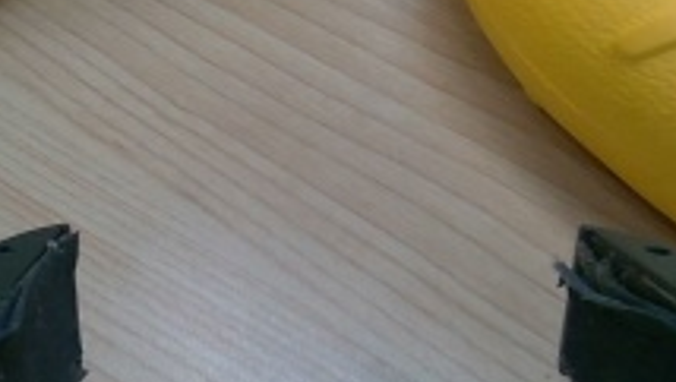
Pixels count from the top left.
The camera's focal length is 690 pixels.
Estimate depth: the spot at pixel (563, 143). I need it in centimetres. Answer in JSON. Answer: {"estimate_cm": 17.1}
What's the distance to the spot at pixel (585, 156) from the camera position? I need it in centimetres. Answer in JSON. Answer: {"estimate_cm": 16.9}
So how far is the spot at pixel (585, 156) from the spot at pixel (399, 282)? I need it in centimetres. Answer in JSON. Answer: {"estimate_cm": 5.8}
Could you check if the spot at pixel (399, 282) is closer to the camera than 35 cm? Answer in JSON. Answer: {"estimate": true}
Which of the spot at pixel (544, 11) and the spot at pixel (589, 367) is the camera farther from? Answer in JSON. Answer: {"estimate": "spot at pixel (544, 11)"}
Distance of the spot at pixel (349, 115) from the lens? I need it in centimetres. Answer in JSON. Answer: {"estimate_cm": 17.0}
